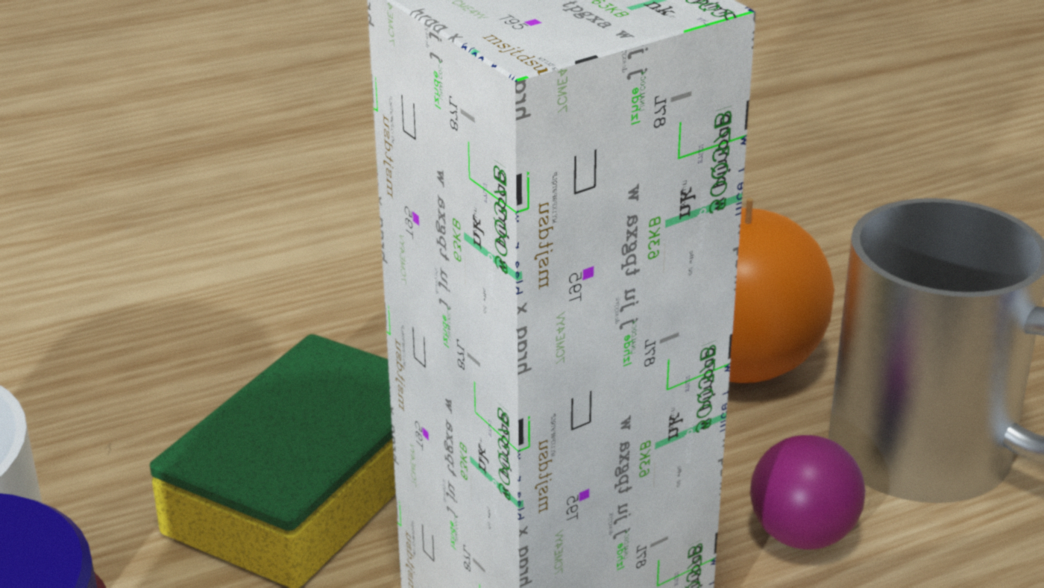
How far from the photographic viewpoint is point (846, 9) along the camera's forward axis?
1005 mm

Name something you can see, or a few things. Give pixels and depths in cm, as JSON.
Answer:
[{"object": "sponge", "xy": [284, 463], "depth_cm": 58.3}]

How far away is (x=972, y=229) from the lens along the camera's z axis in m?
0.623

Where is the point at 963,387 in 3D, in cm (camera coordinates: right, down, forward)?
(15.4, 3.3, 58.6)

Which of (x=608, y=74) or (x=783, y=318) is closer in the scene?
(x=608, y=74)

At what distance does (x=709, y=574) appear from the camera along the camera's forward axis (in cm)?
53.7

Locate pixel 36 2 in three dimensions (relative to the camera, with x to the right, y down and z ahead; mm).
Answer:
(-294, -177, 1021)

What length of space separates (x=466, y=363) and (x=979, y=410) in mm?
216

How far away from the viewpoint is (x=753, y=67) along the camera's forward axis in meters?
0.936

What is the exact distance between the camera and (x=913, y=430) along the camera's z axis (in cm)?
59.9

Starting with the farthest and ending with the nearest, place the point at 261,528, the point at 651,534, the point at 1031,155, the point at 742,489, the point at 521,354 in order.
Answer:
the point at 1031,155
the point at 742,489
the point at 261,528
the point at 651,534
the point at 521,354

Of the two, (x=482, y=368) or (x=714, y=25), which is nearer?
(x=714, y=25)

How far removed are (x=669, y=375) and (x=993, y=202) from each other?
0.376 meters

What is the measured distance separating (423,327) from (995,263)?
0.807 ft

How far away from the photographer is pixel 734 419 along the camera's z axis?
658 mm

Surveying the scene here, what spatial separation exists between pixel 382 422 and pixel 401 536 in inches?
2.44

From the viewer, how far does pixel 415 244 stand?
1.558 feet

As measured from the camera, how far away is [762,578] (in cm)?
58.0
